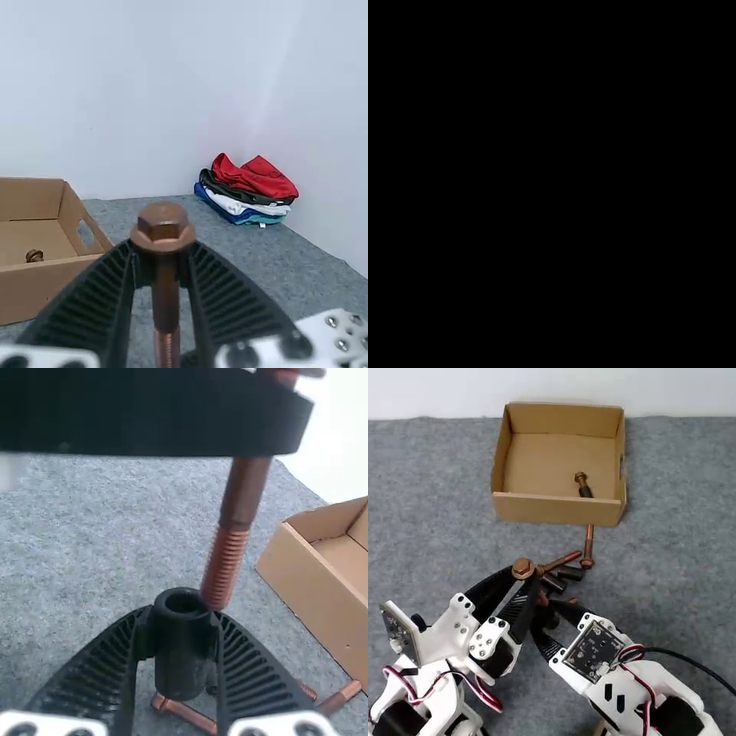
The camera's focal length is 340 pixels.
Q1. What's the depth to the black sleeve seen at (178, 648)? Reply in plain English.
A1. Estimated at 11.8 centimeters.

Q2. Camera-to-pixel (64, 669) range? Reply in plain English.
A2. 9.1 centimeters.

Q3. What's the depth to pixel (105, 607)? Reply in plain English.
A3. The camera is 29.1 centimeters from pixel (105, 607).

